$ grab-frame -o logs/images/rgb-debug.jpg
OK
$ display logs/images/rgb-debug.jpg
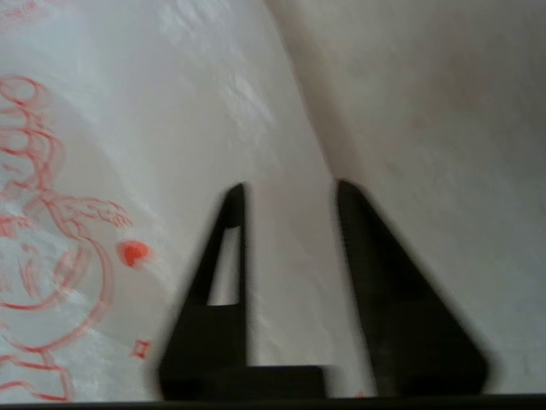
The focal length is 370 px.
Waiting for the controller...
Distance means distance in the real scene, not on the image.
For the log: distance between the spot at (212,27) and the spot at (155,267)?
It comes to 12.4 centimetres.

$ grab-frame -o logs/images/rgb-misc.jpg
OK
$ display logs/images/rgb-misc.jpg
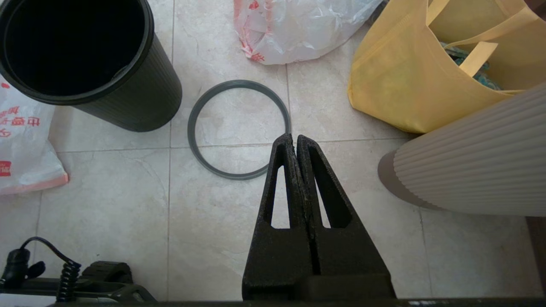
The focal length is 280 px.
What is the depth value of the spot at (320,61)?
73.3 centimetres.

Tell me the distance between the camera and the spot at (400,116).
Roughly 58.5 centimetres.

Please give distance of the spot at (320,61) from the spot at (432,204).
Around 44.3 centimetres, point to point.

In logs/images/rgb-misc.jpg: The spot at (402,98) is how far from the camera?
I'd say 56.6 centimetres.

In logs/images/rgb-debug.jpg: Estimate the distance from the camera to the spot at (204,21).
About 18.6 centimetres.

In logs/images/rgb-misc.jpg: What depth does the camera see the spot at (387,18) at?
About 53.2 centimetres.

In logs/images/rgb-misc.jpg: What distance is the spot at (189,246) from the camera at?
Close to 63.9 centimetres.

